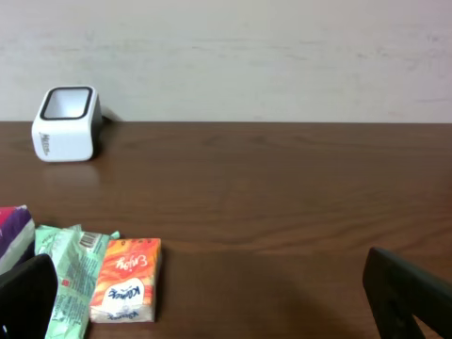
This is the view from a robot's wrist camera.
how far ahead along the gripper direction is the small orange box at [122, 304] About 101 millimetres along the axis.
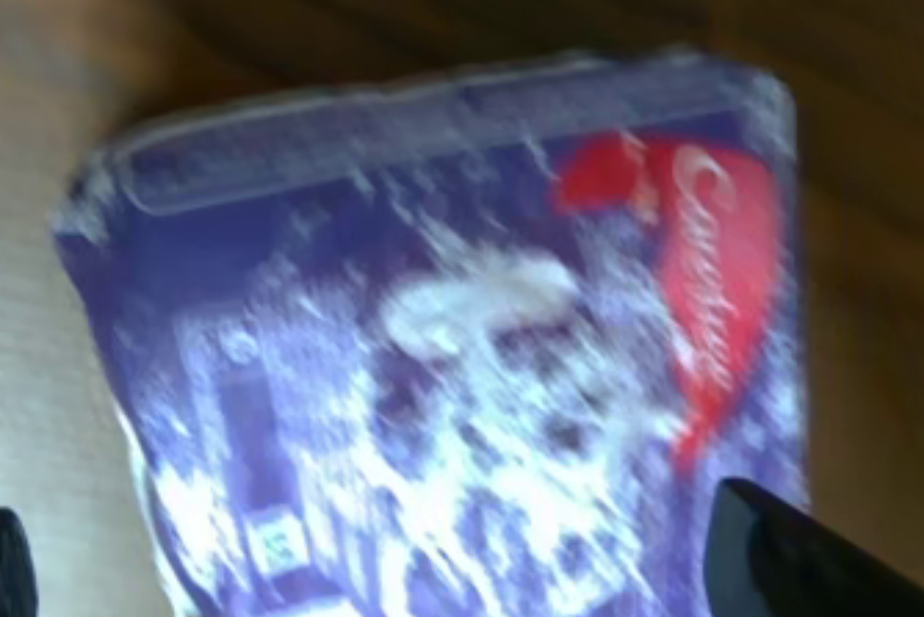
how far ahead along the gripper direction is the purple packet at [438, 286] About 50 millimetres along the axis.
